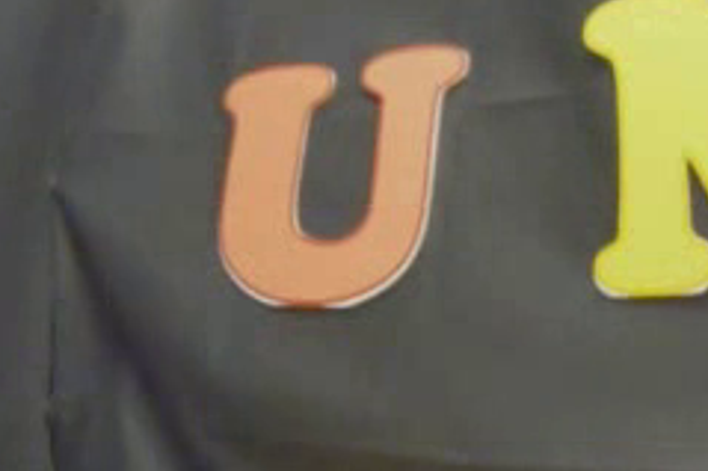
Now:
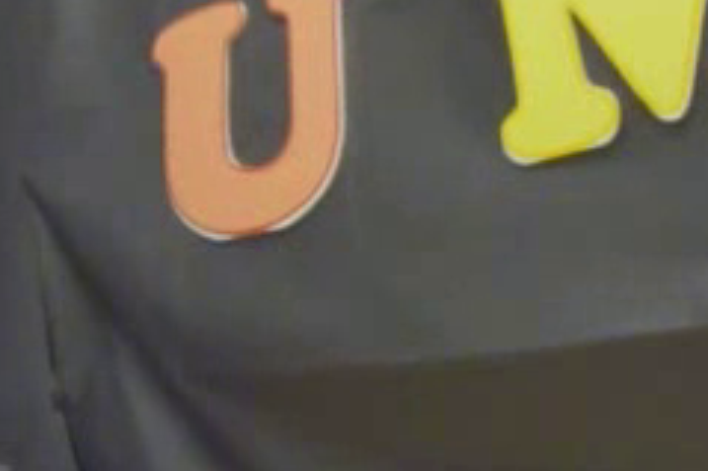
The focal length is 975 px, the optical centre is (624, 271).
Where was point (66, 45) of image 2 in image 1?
[130, 67]
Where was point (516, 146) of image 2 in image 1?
[608, 279]
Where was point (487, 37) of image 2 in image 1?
[597, 166]
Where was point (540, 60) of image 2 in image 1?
[648, 201]
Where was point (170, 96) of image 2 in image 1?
[237, 147]
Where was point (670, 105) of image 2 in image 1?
out of view
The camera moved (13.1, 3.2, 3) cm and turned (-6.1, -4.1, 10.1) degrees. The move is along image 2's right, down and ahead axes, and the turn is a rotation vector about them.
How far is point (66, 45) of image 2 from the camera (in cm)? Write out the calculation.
In image 1: (130, 67)
Lens distortion: too large to triangulate
Estimated depth ~ 114.9 cm
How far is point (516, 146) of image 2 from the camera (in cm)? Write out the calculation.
In image 1: (608, 279)
Lens distortion: too large to triangulate
Estimated depth ~ 82.8 cm
